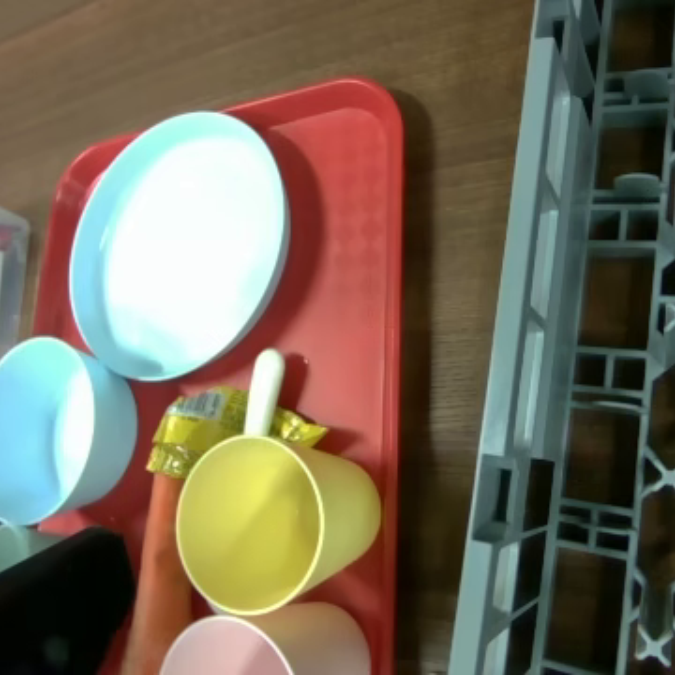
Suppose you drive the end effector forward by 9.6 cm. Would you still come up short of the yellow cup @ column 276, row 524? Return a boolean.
True
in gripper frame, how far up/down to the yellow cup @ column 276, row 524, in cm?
Down by 15.5 cm
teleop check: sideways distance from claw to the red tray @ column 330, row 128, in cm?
Left by 5.3 cm
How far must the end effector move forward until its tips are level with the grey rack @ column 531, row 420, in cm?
Approximately 13.3 cm
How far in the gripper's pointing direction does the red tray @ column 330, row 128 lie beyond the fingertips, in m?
Approximately 0.338 m
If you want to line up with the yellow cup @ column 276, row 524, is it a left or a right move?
Left
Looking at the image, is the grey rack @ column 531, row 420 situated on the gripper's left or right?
Right
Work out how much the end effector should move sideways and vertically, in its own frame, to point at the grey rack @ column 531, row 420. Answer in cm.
Right by 4.7 cm, down by 5.9 cm
